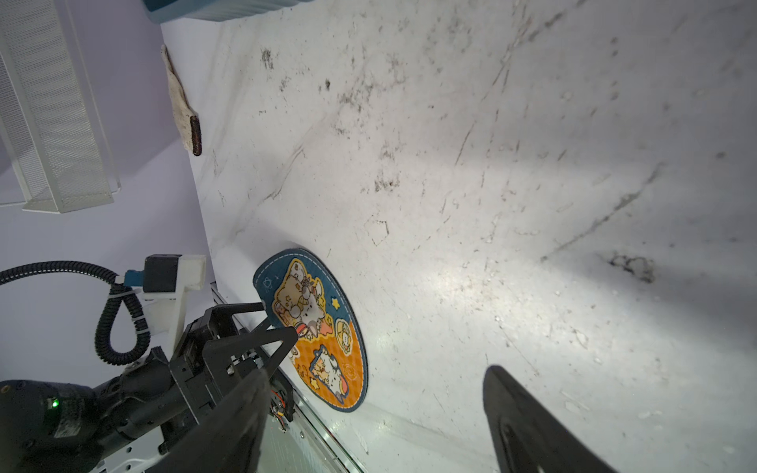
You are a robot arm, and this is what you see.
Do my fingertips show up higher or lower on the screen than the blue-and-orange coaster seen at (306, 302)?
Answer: lower
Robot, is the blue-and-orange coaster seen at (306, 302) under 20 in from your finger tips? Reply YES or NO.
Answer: YES
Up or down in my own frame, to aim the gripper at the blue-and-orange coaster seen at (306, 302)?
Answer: down
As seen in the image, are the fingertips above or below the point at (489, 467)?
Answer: above
